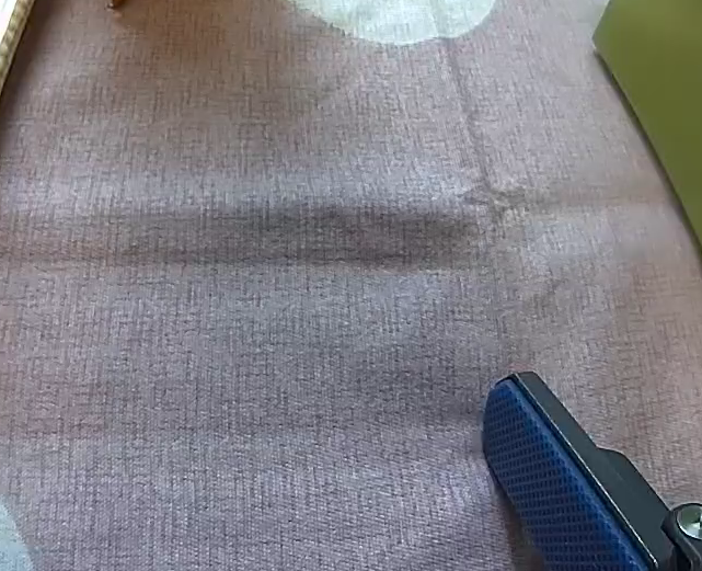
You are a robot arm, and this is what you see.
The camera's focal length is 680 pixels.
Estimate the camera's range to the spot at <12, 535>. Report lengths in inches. Approximately 3.6 inches.
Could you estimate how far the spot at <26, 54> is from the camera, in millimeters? Somewhere near 134 millimeters.
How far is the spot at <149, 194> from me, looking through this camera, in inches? 4.9 inches, roughly.
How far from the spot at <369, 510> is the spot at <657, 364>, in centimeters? The distance is about 6.6 centimeters.
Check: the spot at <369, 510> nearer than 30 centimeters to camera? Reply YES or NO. YES
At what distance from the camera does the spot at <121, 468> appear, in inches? Maybe 3.9 inches.
